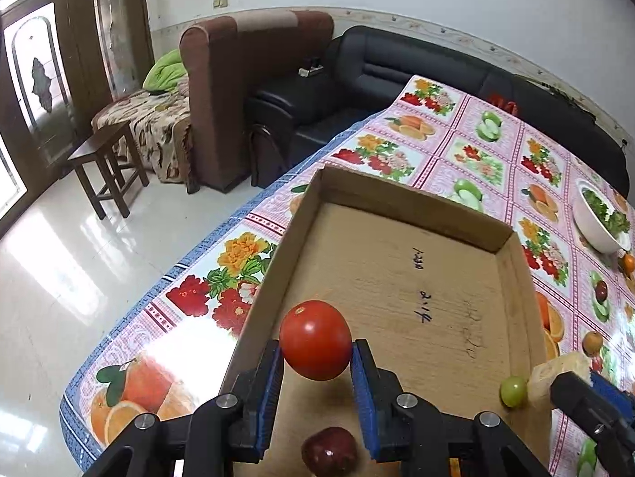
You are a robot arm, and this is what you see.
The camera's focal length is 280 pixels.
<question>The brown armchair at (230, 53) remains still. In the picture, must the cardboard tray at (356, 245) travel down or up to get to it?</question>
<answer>Up.</answer>
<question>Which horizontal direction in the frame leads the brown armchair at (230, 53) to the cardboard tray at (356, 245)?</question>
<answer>Right.</answer>
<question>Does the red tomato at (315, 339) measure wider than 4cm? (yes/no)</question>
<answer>No.</answer>
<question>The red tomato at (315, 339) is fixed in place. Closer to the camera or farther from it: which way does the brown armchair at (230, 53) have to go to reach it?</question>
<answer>Closer.</answer>
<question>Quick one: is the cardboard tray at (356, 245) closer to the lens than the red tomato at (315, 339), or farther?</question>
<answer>Farther.</answer>
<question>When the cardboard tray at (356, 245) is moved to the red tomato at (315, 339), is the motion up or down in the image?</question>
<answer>Down.</answer>
